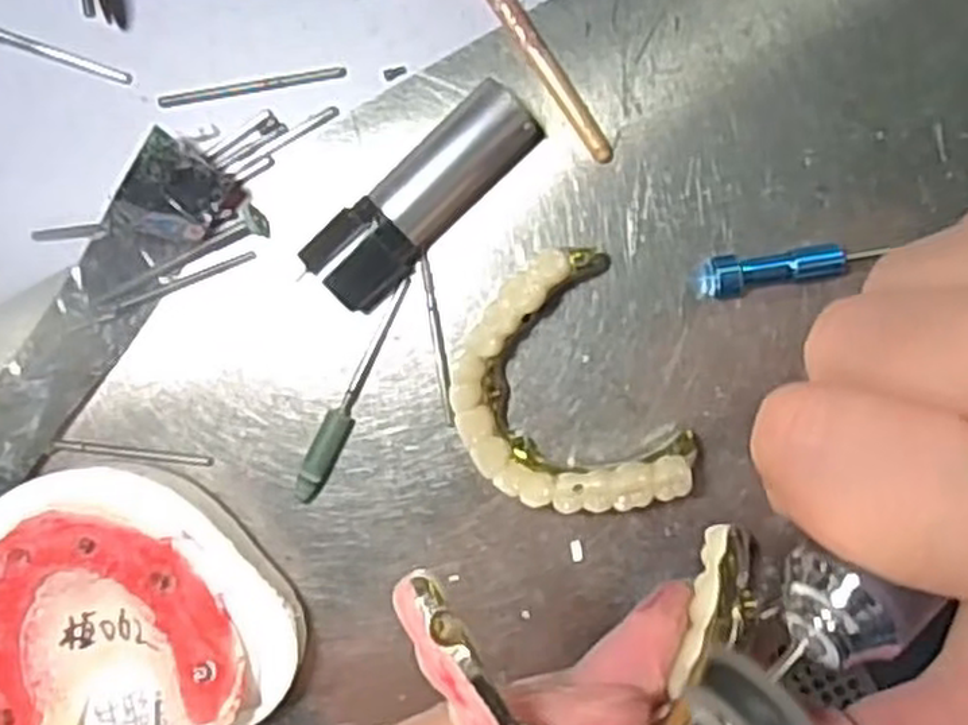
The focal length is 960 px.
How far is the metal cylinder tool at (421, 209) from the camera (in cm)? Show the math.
Opposite edges: (328, 290), (519, 98)
Physical span across the line of sight ≈ 6.1 cm
Apparent span = √((519 - 328)² + (290 - 98)²) = 271 px
Depth = focal length × physical span / apparent span = 960 × 6.1 / 271 = 21.6 cm
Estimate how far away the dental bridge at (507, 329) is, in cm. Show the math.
Opposite edges: (544, 250), (666, 502)
Physical span across the line of sight ≈ 6.4 cm
Apparent span = √((666 - 544)² + (502 - 250)²) = 280 px
Depth = focal length × physical span / apparent span = 960 × 6.4 / 280 = 21.9 cm
